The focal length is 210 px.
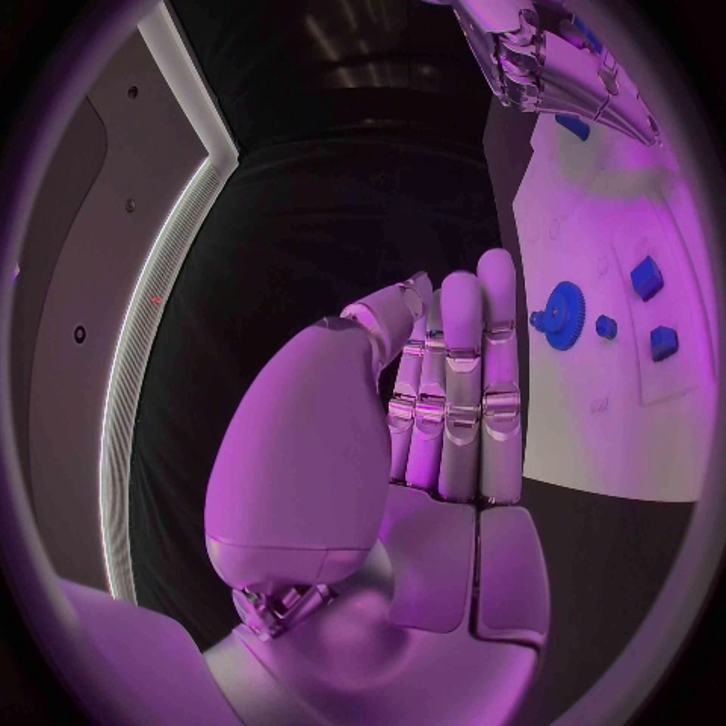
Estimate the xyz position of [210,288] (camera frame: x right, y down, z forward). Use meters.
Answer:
(-0.757, -0.291, 0.808)

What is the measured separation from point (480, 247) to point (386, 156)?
627 millimetres

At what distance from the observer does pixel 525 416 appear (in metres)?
0.226

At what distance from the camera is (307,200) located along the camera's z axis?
2.743 ft

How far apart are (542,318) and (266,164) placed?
1.598 metres

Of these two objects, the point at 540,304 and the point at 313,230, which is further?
the point at 313,230

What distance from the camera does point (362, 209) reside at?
765 mm

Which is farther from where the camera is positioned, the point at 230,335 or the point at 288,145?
the point at 288,145

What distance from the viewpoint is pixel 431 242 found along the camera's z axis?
684 mm

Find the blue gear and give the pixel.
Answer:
[564,315]

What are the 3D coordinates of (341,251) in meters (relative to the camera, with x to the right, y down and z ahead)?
(-0.091, -0.332, 0.722)

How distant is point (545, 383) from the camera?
0.191m

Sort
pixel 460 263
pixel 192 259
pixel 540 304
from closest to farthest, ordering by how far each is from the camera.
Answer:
pixel 540 304
pixel 460 263
pixel 192 259

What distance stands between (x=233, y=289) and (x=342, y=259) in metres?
0.505

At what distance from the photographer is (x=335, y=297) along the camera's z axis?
67.7cm

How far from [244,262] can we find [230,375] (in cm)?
43.5

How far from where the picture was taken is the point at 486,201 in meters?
0.714

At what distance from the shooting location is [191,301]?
81.4 centimetres
